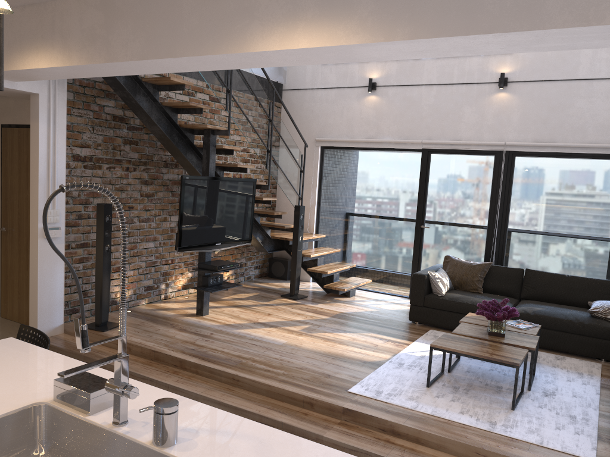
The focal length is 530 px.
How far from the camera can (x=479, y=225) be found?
678 cm

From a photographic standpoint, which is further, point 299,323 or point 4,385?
point 299,323

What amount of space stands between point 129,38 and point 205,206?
2264 mm

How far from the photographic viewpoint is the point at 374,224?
7.48 metres

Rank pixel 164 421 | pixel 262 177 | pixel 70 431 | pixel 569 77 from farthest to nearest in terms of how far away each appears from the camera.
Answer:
pixel 262 177, pixel 569 77, pixel 70 431, pixel 164 421

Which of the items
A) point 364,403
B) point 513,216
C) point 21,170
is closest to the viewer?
point 364,403

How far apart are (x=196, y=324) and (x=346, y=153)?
11.5 ft

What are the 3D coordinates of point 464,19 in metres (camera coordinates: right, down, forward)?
(0.69, -0.94, 2.28)

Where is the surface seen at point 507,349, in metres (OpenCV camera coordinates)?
(1.55, 0.87, 4.05)

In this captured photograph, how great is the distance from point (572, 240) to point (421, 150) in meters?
2.16

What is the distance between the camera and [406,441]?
3.45 m

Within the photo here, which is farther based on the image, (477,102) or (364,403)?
(477,102)

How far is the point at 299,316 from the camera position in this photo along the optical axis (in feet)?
19.7

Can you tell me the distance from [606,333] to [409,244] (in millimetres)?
2785

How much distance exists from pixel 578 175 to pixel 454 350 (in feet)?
11.2

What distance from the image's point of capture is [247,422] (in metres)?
1.85

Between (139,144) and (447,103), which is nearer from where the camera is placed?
(139,144)

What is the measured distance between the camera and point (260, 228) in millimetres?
7040

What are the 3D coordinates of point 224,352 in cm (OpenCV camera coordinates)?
(-70, 102, 463)

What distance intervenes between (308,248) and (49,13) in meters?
4.99

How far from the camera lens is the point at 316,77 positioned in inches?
301

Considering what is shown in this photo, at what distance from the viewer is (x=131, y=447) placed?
5.56 feet

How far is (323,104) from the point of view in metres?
7.69
